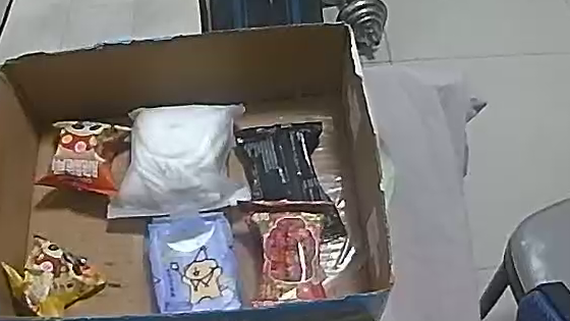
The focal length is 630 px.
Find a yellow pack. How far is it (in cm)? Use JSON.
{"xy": [54, 277], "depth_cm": 51.4}
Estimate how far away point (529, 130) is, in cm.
145.8
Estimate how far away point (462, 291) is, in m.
0.527
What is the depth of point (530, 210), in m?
1.334
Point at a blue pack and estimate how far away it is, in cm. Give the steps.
Pixel: (194, 262)
Edges: (148, 267), (237, 260)
Apparent span = sqrt((237 - 148)^2 + (267 - 260)^2) = 89 px
Actual span ≈ 7.7 cm
Distance = focal length * actual span / apparent span = 630 * 7.7 / 89 = 54.5 cm
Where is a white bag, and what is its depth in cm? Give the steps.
Pixel: (179, 165)
Edges: (172, 106), (180, 213)
Apparent span = sqrt((180 - 172)^2 + (213 - 106)^2) = 107 px
Actual span ≈ 10.1 cm
Distance = focal length * actual span / apparent span = 630 * 10.1 / 107 = 59.5 cm
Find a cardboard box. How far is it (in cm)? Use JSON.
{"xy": [367, 129], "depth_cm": 51.8}
